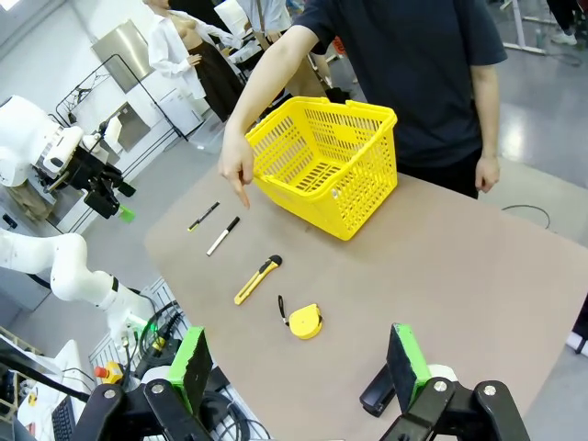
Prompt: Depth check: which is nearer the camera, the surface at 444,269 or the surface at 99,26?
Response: the surface at 444,269

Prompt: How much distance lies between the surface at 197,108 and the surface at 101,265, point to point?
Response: roughly 2.26 meters

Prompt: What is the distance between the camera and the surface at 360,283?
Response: roughly 0.63 meters

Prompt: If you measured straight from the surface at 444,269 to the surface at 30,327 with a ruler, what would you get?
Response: roughly 4.91 meters

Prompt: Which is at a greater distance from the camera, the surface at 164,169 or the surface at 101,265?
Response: the surface at 164,169

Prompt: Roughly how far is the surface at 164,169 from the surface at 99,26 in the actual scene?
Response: roughly 2.19 meters

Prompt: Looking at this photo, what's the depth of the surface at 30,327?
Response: roughly 3.34 meters

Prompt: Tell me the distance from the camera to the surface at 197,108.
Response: roughly 3.96 meters

